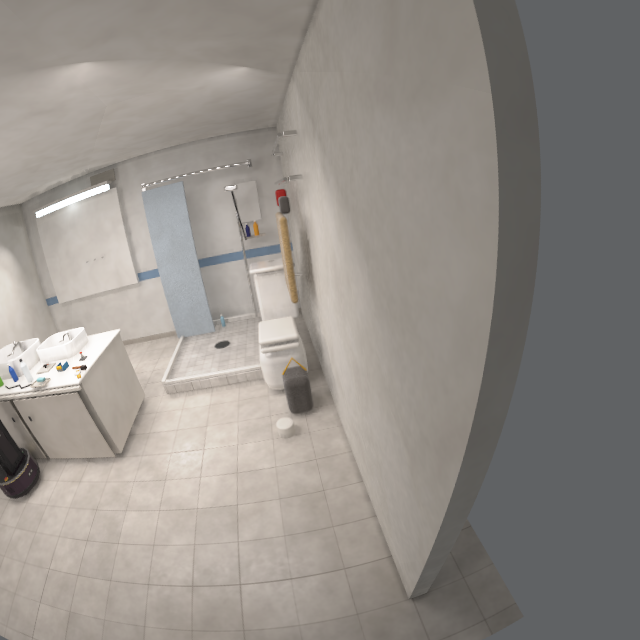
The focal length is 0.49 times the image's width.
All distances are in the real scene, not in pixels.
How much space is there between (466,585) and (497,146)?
1.919 metres

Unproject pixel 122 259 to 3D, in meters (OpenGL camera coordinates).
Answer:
(-2.757, 0.845, -3.765)

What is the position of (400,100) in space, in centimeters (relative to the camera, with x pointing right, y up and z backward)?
(18.1, 49.3, -57.6)

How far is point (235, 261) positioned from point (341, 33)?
3702mm

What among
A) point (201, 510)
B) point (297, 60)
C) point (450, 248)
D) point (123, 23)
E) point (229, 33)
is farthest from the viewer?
point (201, 510)

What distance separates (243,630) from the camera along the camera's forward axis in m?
1.040

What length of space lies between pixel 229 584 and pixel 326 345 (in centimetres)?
192.5

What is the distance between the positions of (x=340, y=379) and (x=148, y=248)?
3.379 metres

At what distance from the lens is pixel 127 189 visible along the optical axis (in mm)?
3512

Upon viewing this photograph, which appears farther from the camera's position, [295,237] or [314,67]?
[295,237]

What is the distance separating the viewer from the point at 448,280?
1.931 ft

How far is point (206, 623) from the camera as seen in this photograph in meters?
1.057

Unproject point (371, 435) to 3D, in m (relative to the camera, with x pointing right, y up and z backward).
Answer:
(0.260, -0.583, -1.508)

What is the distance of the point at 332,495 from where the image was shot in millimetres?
1877

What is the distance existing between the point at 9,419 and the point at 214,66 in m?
3.364

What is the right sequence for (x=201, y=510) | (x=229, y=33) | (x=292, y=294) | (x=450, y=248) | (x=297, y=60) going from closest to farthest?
(x=450, y=248), (x=229, y=33), (x=297, y=60), (x=201, y=510), (x=292, y=294)

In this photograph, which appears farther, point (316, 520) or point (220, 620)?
point (316, 520)

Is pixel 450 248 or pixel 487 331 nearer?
pixel 487 331

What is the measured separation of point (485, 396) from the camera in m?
0.544

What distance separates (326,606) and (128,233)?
15.167ft

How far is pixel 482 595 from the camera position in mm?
1054

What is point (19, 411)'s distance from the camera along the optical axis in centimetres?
181.8

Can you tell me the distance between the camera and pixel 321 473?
206.2cm
